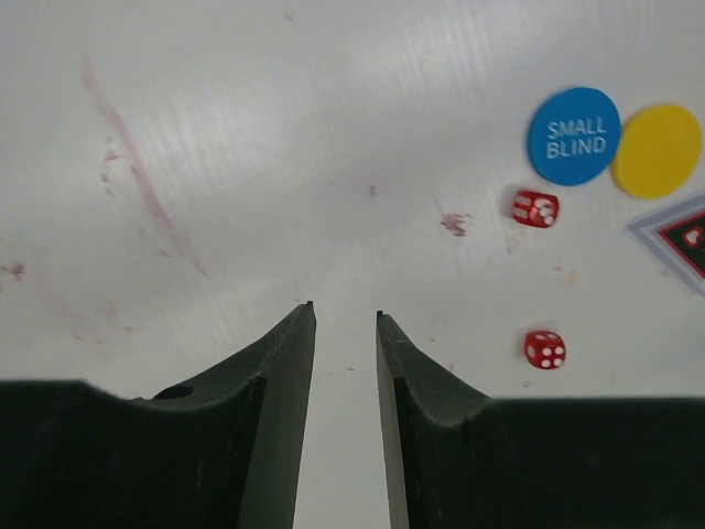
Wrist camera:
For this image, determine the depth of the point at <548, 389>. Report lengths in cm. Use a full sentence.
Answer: In camera coordinates, the point at <548, 389> has a depth of 27.6 cm.
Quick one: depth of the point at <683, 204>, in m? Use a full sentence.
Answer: The range from the camera to the point at <683, 204> is 0.245 m.
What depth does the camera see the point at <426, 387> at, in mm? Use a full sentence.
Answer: The estimated depth of the point at <426, 387> from the camera is 82 mm.
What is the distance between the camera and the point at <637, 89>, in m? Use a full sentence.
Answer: Seen from the camera, the point at <637, 89> lies at a depth of 0.224 m.
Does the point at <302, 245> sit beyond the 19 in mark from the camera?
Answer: No.
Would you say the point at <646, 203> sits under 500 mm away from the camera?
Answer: Yes.
